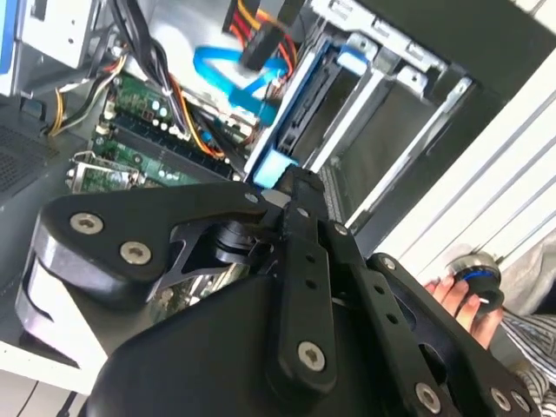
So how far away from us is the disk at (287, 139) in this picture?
Roughly 22.5 cm from the viewpoint.
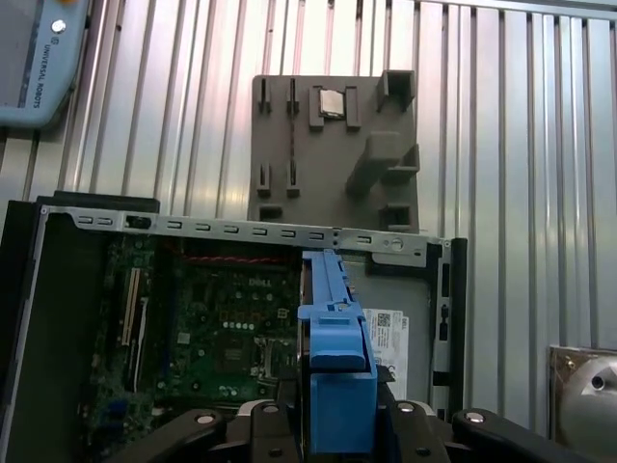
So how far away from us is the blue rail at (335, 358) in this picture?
Roughly 12.1 cm from the viewpoint.
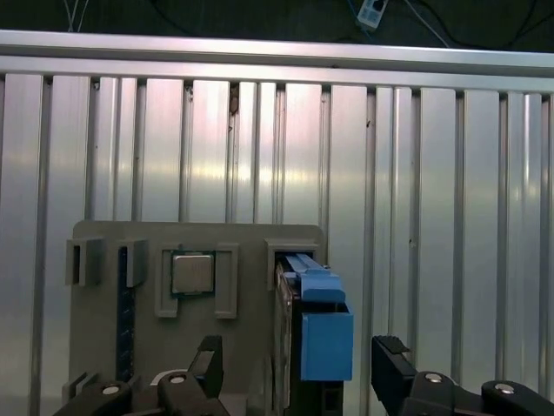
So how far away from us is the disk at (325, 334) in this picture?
Roughly 13.5 cm from the viewpoint.
